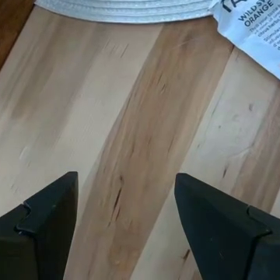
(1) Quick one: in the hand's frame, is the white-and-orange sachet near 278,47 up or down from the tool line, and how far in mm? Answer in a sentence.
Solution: The end-effector-frame vertical offset from the gripper line to the white-and-orange sachet near 278,47 comes out to 58 mm up.
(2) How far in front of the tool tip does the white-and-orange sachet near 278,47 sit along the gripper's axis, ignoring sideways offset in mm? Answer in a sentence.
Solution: Counting only the direction the gripper points, the white-and-orange sachet near 278,47 is ahead of the jaw tips by 44 mm.
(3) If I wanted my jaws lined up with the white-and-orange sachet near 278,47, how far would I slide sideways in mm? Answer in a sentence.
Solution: Lining my fingers up with the white-and-orange sachet near 278,47 takes a sideways move of 79 mm to the right.
